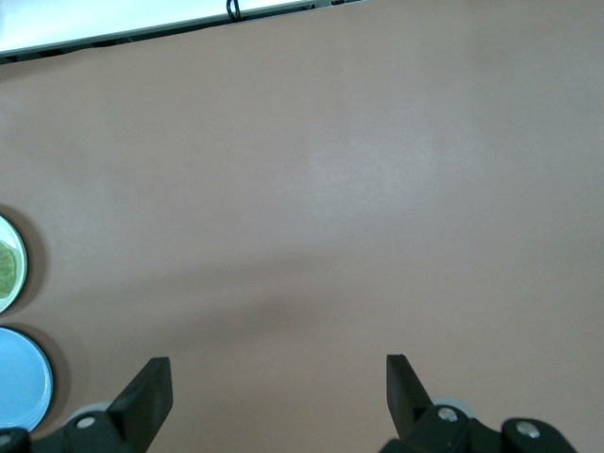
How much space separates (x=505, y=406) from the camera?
23.46 inches

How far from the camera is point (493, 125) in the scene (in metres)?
0.577

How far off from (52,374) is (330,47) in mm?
721

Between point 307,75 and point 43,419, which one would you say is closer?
point 307,75

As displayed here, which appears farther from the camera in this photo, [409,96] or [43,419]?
[43,419]

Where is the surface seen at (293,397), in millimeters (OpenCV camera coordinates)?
(-19, 285, 610)

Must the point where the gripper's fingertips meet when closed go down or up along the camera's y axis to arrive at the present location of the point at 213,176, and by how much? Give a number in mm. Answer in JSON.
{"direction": "up", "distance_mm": 145}

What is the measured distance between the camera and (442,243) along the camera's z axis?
1.931 ft

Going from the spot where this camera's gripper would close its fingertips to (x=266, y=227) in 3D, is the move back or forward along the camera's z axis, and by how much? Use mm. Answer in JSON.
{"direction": "forward", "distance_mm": 435}

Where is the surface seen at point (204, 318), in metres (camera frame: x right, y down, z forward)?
(-0.167, 0.151, 0.610)

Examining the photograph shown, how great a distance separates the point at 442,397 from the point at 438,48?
0.566 metres

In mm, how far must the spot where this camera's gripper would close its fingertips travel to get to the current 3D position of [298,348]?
464

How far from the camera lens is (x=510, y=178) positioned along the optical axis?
1.901 ft

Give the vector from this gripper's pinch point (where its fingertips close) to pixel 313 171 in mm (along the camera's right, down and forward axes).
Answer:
(26, -151, 428)

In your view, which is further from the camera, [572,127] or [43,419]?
[43,419]

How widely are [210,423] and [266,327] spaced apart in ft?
0.634

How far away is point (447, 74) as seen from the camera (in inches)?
22.68

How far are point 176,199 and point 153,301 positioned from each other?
176 millimetres

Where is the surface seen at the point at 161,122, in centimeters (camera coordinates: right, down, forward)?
(-23.5, -17.4, 59.8)

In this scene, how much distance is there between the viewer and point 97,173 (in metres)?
0.607

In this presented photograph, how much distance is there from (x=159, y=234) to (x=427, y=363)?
0.492 meters

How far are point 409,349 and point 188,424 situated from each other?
0.395 metres

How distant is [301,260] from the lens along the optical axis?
0.599 metres

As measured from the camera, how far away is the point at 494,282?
1.928ft

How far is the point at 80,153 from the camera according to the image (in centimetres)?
60.6
